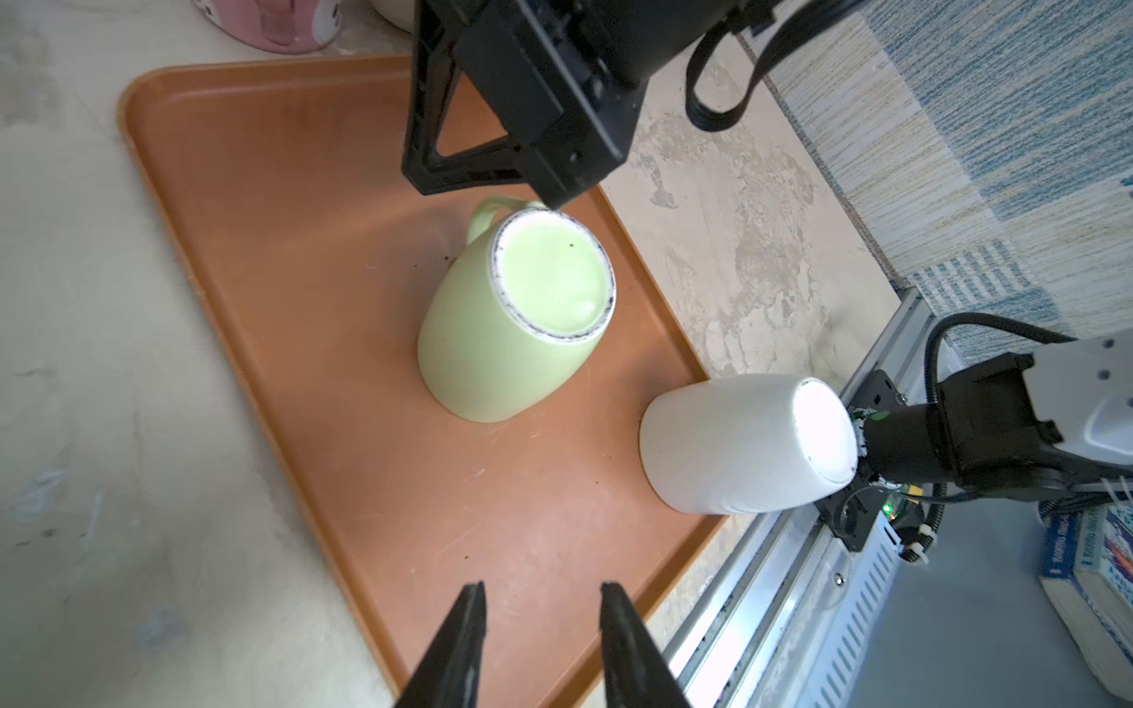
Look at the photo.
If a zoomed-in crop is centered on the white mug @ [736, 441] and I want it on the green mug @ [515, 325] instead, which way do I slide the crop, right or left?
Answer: left
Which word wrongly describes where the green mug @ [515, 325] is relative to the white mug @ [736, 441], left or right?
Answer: right
